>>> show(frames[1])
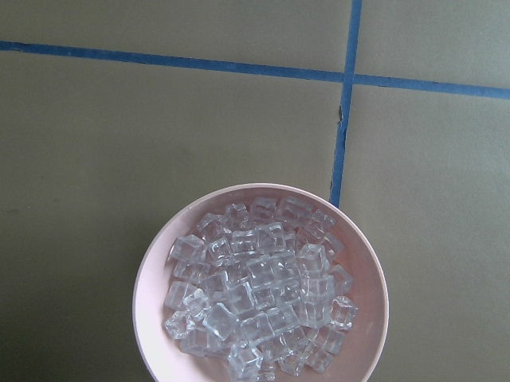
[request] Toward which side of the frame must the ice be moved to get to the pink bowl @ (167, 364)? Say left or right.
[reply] left
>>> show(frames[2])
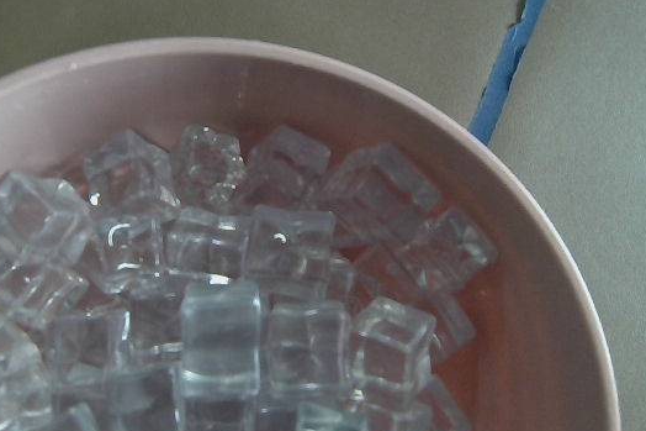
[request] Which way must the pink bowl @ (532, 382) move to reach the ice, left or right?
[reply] left
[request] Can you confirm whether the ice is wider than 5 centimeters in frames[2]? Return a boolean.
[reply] false
